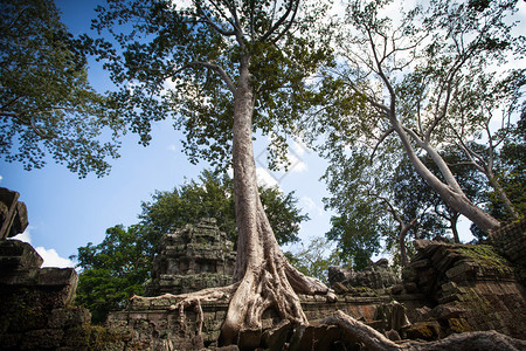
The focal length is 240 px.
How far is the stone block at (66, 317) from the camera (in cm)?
201.5
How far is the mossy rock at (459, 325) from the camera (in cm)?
361.1
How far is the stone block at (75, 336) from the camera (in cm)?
198.9
